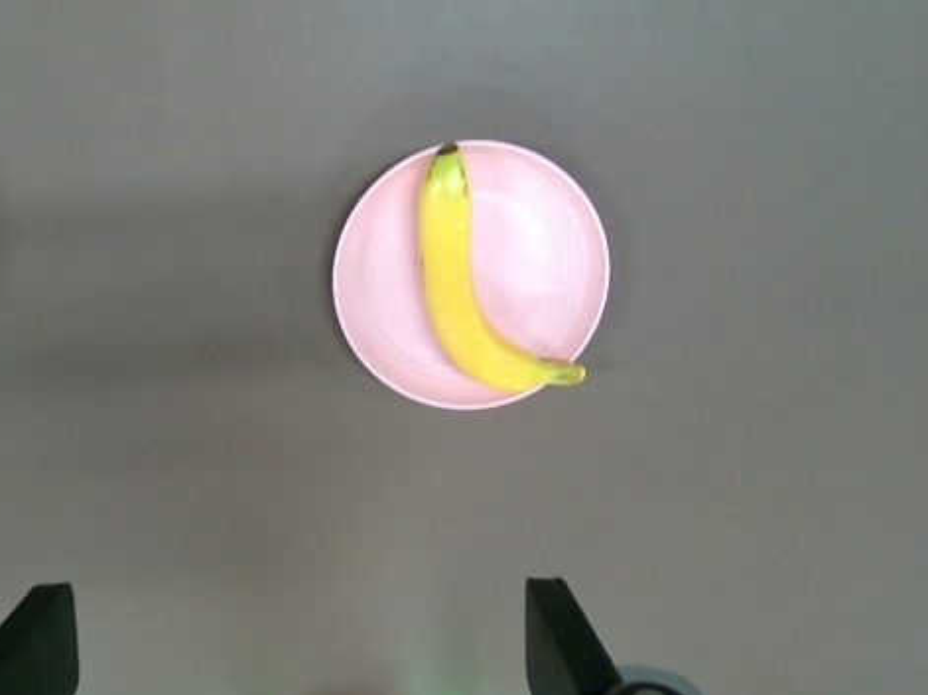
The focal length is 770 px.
Query: Calculate the end-effector-frame translation, excluding approach, that aligns the gripper with the pink plate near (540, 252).
Result: You'd go 155 mm right and 59 mm up.
Query: After a 500 mm push forward along its pointing axis, is the end effector still shy of the banana?
Result: No.
Query: fingertips to the pink plate, forward component along the gripper's pointing direction only?
Result: I'd say 408 mm.
